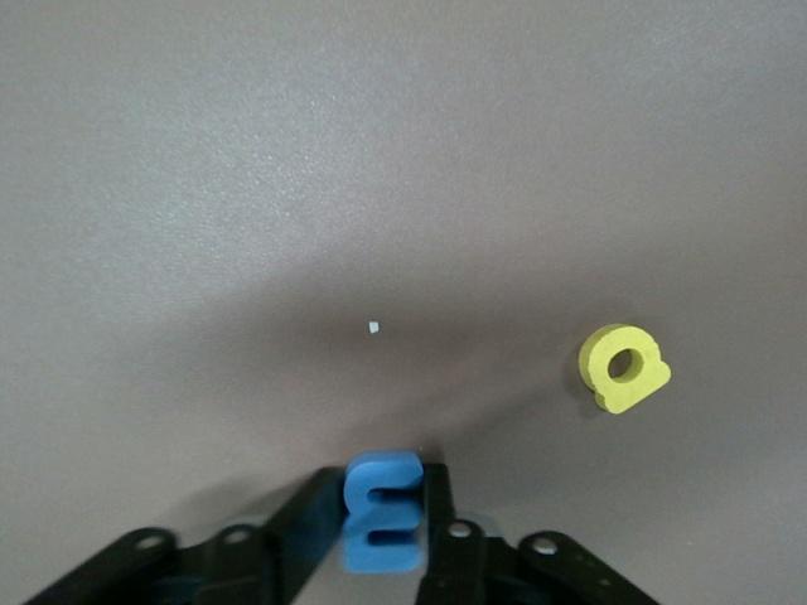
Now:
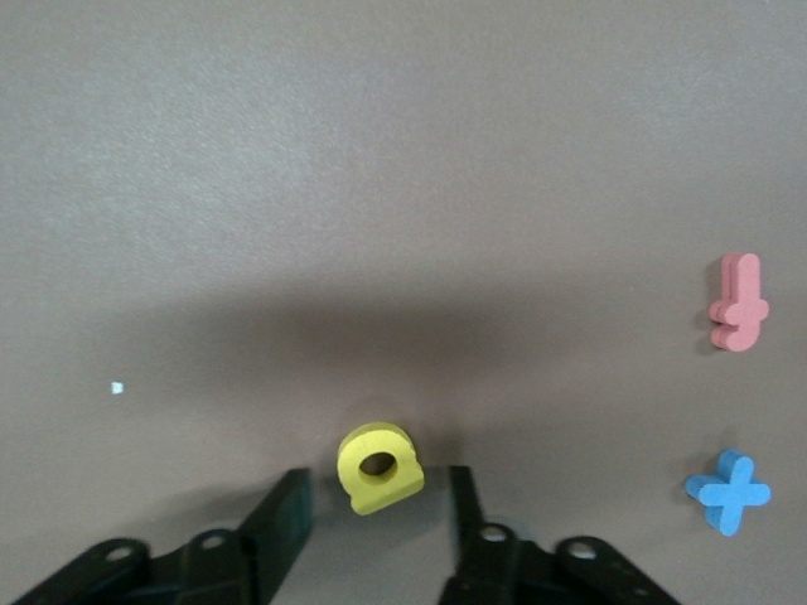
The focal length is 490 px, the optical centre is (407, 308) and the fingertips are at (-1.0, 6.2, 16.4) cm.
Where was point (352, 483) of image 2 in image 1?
[603, 383]
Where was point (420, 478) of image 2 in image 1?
[666, 370]
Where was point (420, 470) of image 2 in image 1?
[664, 363]
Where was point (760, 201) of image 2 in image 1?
out of view
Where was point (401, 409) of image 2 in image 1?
[632, 309]
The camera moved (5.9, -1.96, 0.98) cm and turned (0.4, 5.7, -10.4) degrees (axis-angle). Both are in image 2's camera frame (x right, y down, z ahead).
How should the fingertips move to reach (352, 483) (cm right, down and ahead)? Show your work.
Match in image 1: (603, 383)
Lens distortion: small
With the camera's turn undone = (603, 383) rotated by (-0.4, -5.7, 10.4) degrees = (533, 413)
Parallax in x = 533 - 352 = 181 px
Pixels from centre = 533 - 407 = 126 px
Depth = (focal length * move right - pixels from centre * move ahead) / parallax = (490 * 5.9 - 126 * 0.98) / 181 = (2891 - 123.48) / 181 = 2767.52 / 181 = 15.3 cm
Right of the camera = (x - centre x) * depth / focal length = (352 - 407) * 15.3 / 490 = -1.7 cm
Down from the camera = (y - centre y) * depth / focal length = (483 - 308) * 15.3 / 490 = 5.5 cm
Offset = (right, down, depth) - fingertips = (-1.7, 5.5, 15.3) - (-1.0, 6.2, 16.4) = (-0.7, -0.7, -1.1) cm
Between the fingers? yes
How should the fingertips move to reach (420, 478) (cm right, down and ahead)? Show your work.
Match in image 1: (666, 370)
Lens distortion: small
With the camera's turn undone = (666, 370) rotated by (-0.4, -5.7, 10.4) degrees = (592, 410)
Parallax in x = 592 - 420 = 172 px
Pixels from centre = 592 - 407 = 185 px
Depth = (focal length * move right - pixels from centre * move ahead) / parallax = (490 * 5.9 - 185 * 0.98) / 172 = (2891 - 181.3) / 172 = 2709.7 / 172 = 15.8 cm
Right of the camera = (x - centre x) * depth / focal length = (420 - 407) * 15.8 / 490 = 0.4 cm
Down from the camera = (y - centre y) * depth / focal length = (478 - 308) * 15.8 / 490 = 5.5 cm
Offset = (right, down, depth) - fingertips = (0.4, 5.5, 15.8) - (-1.0, 6.2, 16.4) = (1.4, -0.7, -0.6) cm
Between the fingers? yes
